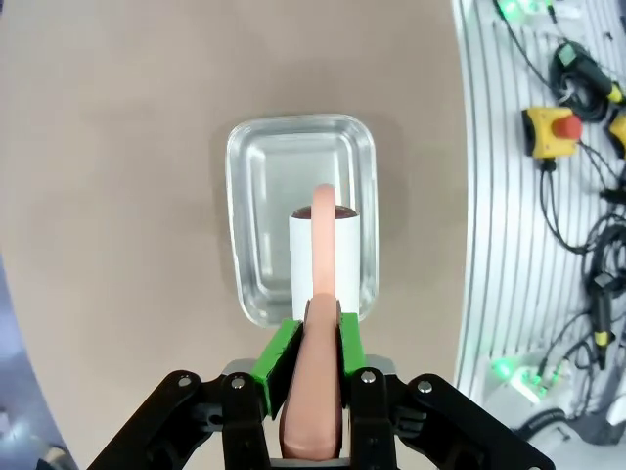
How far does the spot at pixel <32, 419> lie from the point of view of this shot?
54.6 inches
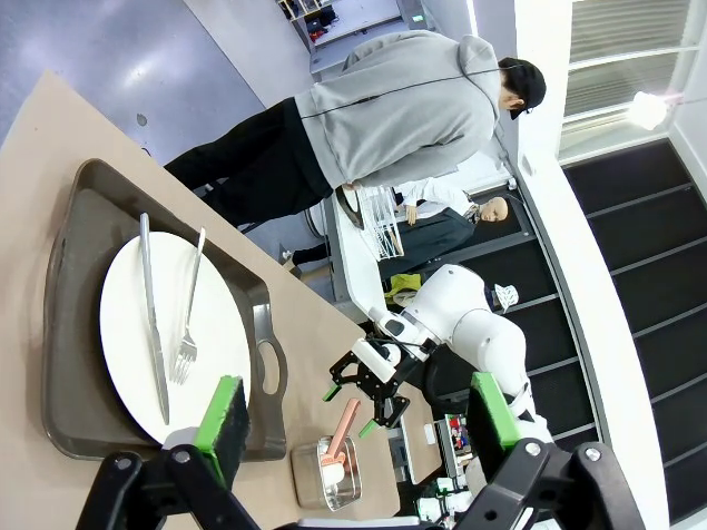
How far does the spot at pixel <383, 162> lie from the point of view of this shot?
45.0 inches
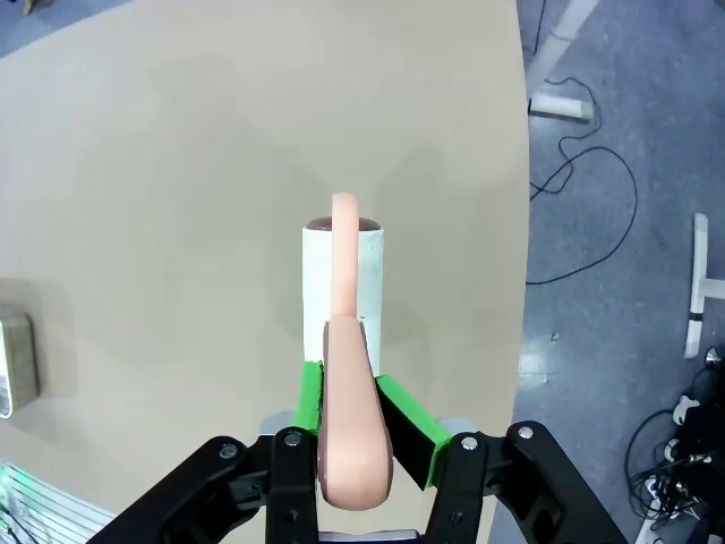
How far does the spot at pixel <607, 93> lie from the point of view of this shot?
41.6 inches
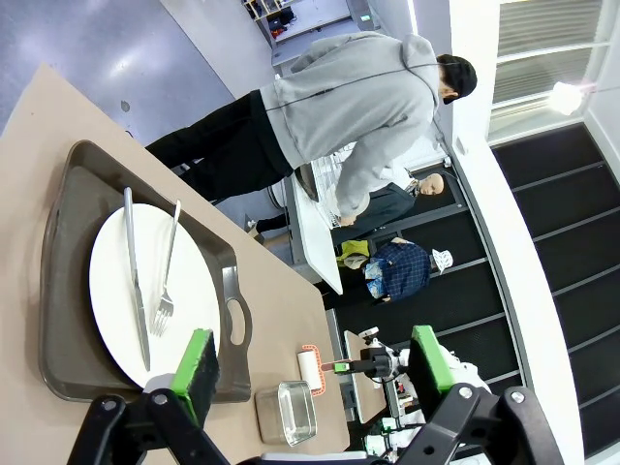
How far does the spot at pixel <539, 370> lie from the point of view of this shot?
116.5 inches
